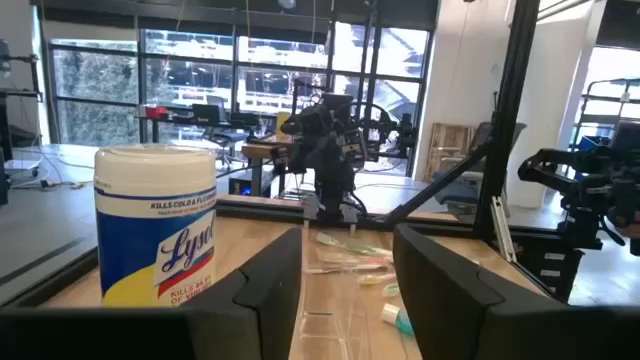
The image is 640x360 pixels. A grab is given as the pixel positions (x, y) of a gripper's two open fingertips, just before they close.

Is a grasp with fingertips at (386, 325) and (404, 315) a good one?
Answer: Yes

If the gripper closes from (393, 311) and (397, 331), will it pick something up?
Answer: No

